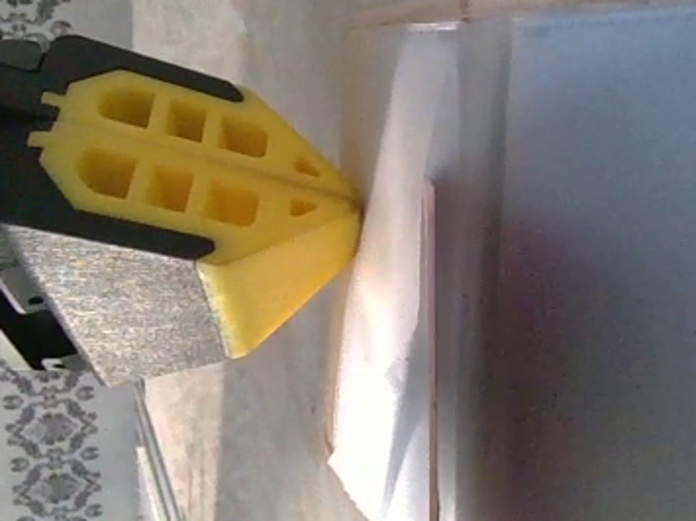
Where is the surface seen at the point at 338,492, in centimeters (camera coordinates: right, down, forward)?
(-0.2, 6.3, 21.0)

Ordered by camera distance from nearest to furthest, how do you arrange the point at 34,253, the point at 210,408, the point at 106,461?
1. the point at 34,253
2. the point at 210,408
3. the point at 106,461

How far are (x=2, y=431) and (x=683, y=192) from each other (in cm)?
67.9

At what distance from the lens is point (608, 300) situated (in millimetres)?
95

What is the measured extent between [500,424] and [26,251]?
0.09 meters

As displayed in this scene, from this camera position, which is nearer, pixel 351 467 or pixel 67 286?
pixel 67 286

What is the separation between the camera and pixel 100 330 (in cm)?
16.2

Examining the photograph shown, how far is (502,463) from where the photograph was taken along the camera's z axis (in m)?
0.12

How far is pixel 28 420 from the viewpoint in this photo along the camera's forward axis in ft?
2.18

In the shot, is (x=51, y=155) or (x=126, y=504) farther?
(x=126, y=504)

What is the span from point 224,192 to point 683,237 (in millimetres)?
98

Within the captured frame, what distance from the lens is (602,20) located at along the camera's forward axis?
93 millimetres

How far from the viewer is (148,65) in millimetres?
170

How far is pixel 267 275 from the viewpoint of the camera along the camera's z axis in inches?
6.15

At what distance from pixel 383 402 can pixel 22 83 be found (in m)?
0.10

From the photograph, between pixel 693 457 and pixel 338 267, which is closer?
pixel 693 457

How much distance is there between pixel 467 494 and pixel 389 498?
38 mm

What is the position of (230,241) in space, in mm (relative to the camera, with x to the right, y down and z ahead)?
(-22, -3, 150)

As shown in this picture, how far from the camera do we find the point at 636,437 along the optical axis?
0.09 m

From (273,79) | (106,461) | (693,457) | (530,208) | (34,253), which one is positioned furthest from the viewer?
(106,461)

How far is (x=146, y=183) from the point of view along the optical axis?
0.15 metres

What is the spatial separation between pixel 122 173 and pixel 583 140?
94 mm

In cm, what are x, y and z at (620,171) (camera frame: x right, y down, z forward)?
(3.3, -1.1, 9.1)
